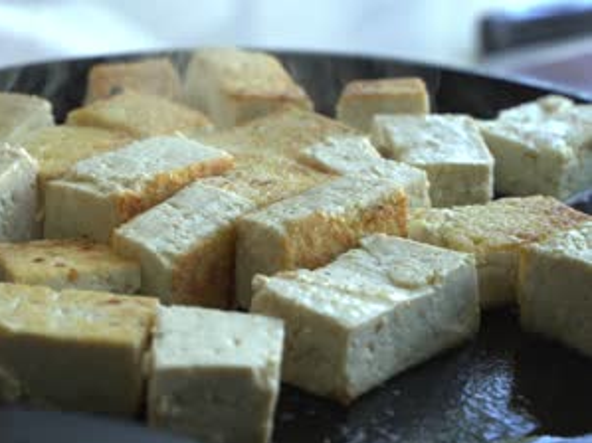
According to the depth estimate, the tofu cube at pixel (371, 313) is 338 millimetres from the camera.
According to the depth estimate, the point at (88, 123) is 446 millimetres from the camera.
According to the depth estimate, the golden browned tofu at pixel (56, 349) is 322 millimetres from the camera.
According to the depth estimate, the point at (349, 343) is 334 millimetres from the camera.
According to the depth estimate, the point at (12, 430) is 283 millimetres from the camera.
